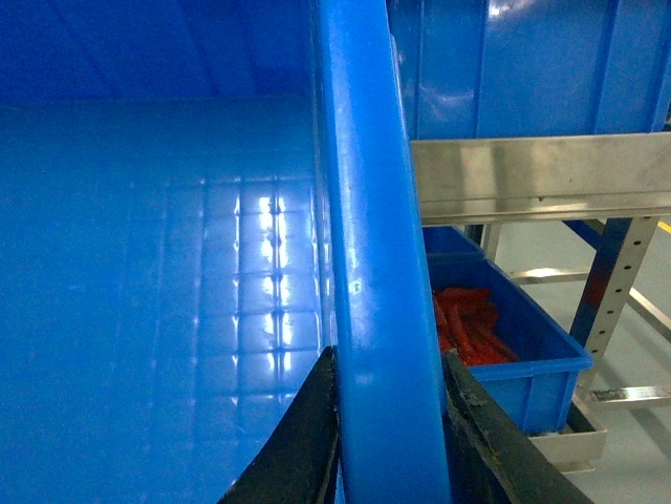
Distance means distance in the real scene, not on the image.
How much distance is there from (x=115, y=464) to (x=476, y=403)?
0.669 feet

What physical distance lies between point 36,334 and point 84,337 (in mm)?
26

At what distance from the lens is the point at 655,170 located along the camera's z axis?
0.505 meters

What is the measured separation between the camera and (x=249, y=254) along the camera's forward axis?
0.247m

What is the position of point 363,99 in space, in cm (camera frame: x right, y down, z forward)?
(0.4, -3.5, 9.1)

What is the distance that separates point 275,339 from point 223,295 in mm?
39

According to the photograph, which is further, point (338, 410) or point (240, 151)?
point (240, 151)

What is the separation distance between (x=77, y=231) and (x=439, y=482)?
0.254 metres

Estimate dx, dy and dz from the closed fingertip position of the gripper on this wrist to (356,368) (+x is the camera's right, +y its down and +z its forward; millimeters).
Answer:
(-7, -4, -27)

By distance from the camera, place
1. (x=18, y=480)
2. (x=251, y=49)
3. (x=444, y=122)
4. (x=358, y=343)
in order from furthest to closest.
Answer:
1. (x=444, y=122)
2. (x=251, y=49)
3. (x=18, y=480)
4. (x=358, y=343)

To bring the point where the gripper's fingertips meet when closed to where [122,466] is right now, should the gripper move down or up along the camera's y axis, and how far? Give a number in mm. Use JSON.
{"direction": "down", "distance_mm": 79}

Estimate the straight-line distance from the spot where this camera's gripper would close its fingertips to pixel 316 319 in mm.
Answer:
135

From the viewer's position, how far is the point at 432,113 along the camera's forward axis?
0.464 m

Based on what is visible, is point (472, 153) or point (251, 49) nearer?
point (251, 49)

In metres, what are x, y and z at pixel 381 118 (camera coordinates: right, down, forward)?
(0.008, -0.030, 0.089)

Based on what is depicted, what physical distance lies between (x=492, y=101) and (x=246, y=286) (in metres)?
0.365

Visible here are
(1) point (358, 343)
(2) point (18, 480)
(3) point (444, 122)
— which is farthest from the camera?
(3) point (444, 122)

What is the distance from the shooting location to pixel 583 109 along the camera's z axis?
0.472 meters

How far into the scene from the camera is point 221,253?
0.246 meters

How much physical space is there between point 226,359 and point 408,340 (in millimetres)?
172

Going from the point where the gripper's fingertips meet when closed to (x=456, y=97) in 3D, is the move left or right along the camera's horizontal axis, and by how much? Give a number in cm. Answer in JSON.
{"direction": "right", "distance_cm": 11.4}

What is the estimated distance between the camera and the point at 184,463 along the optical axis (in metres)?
0.208

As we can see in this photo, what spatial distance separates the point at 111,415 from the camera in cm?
21.4

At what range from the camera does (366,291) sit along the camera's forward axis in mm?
79

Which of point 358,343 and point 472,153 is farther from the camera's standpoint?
point 472,153

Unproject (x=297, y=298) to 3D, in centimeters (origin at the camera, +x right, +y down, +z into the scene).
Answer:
(-2.6, 2.2, 23.9)

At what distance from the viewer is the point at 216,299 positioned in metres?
0.237
